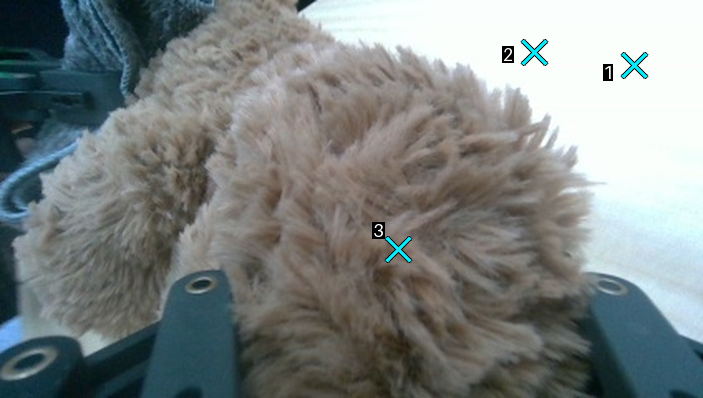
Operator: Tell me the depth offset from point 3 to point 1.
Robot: 157 millimeters
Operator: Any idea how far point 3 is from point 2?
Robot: 277 millimeters
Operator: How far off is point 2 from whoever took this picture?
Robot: 276 millimeters
